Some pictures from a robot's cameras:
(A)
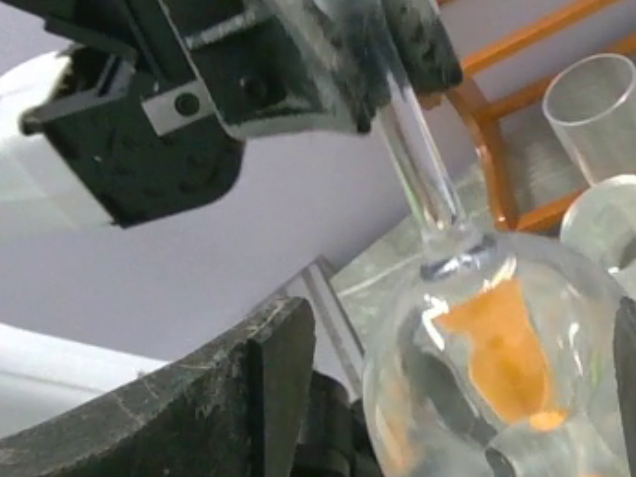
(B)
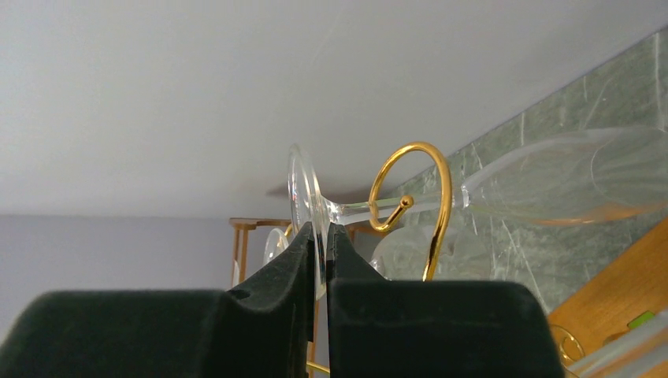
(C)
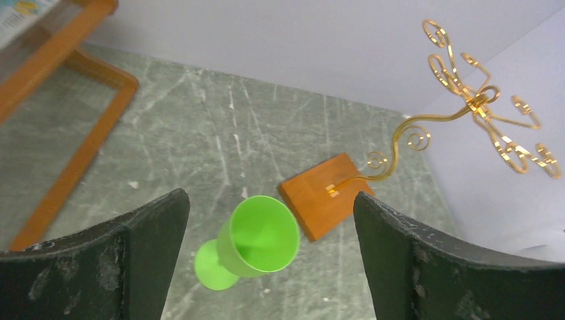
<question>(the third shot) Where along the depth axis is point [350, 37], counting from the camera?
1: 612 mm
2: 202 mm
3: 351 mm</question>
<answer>1</answer>
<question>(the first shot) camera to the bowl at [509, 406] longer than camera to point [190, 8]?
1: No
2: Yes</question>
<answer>1</answer>
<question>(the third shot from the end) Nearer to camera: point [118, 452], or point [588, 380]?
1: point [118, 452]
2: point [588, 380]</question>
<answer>1</answer>
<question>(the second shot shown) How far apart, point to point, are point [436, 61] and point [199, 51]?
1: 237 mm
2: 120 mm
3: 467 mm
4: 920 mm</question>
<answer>1</answer>
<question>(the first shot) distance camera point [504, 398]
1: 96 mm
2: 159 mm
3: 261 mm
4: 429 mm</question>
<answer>2</answer>
